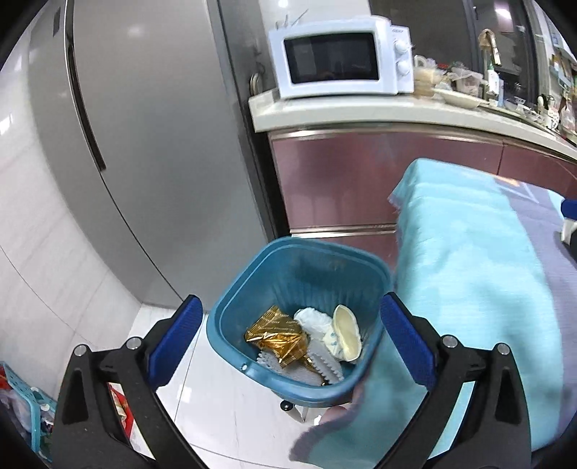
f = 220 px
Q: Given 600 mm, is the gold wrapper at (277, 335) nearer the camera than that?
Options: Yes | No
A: Yes
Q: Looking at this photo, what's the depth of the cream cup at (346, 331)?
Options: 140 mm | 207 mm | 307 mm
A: 307 mm
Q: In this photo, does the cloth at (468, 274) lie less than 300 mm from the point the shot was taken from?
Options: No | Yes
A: Yes
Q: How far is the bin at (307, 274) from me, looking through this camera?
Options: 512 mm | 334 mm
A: 334 mm
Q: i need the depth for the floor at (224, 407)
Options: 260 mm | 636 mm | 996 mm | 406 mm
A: 636 mm
